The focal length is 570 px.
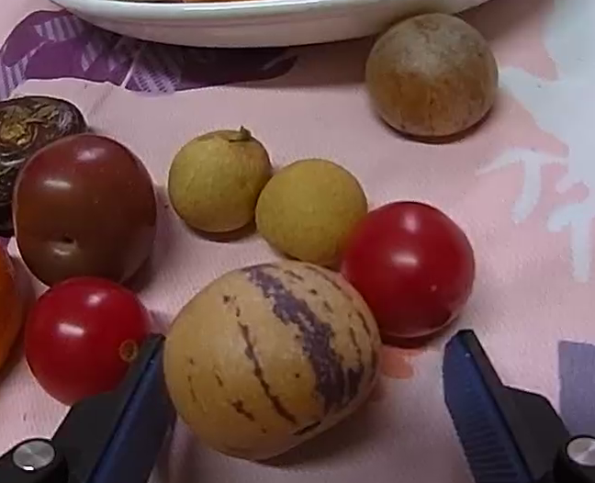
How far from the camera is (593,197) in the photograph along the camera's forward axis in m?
0.142

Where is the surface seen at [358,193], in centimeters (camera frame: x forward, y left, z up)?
(13.4, -1.5, 1.1)

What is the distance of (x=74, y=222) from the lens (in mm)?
123

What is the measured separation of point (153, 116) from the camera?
181 millimetres

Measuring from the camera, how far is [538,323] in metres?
0.125

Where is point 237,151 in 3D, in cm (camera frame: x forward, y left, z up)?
(14.2, 1.5, 2.3)

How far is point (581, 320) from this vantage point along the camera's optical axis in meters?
0.124

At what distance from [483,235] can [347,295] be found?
0.056 metres

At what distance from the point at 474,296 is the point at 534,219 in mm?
29

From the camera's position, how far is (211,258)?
0.485 ft

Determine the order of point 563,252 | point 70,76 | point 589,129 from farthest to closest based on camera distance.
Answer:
point 70,76, point 589,129, point 563,252

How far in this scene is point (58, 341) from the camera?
0.110 meters

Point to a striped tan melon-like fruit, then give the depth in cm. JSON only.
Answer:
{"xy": [269, 358], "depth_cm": 9.0}

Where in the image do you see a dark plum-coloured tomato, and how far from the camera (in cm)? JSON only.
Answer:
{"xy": [84, 207], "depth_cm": 12.3}

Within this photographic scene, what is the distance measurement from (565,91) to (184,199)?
0.125 meters

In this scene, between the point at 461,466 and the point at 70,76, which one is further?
the point at 70,76

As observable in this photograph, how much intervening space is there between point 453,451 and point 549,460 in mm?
39

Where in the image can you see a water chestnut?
(12, 151)

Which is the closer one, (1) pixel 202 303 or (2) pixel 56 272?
(1) pixel 202 303

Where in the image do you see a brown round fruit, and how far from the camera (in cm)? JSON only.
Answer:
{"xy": [432, 75], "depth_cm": 14.8}

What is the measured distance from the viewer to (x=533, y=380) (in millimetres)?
118
